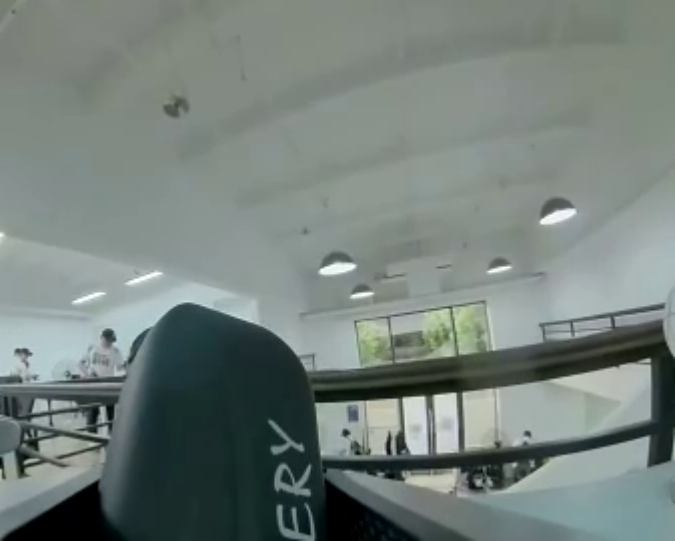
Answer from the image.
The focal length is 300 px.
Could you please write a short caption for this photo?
A dark, rounded device stands in front of a railing in a bright, white hall with hanging lamps.

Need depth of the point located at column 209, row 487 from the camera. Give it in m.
0.06

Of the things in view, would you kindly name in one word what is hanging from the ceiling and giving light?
Lamps

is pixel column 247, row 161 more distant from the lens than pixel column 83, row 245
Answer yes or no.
yes

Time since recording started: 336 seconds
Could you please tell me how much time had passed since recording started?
336 seconds had passed since recording started.

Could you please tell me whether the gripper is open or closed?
Can't tell; no jaws are clearly visible.

